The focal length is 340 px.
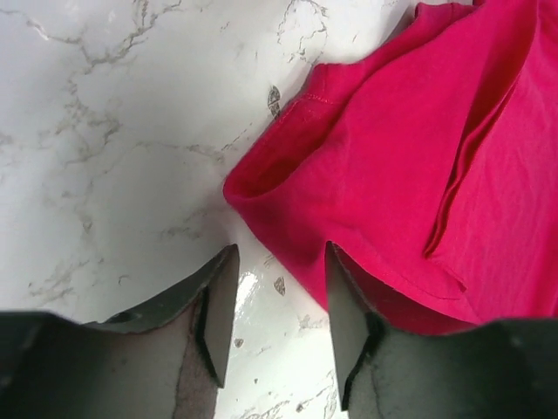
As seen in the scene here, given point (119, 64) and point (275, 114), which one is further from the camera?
point (275, 114)

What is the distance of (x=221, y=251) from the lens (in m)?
0.132

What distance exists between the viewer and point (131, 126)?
0.389ft

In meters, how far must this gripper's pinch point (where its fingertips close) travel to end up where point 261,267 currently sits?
0.019

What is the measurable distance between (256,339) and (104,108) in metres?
0.123

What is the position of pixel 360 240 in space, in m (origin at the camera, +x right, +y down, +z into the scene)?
(0.042, 0.016, 0.189)

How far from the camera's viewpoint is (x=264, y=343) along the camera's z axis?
0.570 feet

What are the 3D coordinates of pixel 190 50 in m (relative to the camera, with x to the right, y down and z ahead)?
(-0.035, -0.059, 0.126)

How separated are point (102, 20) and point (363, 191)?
0.137 meters

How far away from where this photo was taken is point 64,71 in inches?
4.11

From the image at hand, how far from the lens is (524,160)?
314mm

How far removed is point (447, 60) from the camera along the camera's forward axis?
0.655 feet

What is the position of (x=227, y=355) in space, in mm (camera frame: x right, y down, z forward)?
(-20, 53, 124)

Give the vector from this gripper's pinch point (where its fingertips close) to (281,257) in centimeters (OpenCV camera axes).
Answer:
(0.0, 0.4, 1.4)

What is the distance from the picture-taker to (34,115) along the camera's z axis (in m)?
0.102

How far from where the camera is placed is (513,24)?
0.765 feet

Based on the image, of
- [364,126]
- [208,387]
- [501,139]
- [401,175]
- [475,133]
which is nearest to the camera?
[208,387]

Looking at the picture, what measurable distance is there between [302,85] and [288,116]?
0.018 metres

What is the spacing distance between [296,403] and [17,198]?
0.569 ft

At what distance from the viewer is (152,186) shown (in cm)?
12.7

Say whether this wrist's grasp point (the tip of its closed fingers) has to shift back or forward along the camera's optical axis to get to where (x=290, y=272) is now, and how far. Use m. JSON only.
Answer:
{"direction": "forward", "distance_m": 0.023}

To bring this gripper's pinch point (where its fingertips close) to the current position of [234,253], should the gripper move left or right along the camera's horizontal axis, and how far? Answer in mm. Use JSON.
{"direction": "left", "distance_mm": 19}

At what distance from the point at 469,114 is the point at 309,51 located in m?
0.141

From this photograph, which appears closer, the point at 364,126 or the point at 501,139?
the point at 364,126

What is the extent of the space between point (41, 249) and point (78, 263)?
1.2cm

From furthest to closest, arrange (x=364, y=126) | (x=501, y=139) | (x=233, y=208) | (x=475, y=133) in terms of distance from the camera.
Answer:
(x=501, y=139), (x=475, y=133), (x=364, y=126), (x=233, y=208)

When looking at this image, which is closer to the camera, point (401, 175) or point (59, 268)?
point (59, 268)
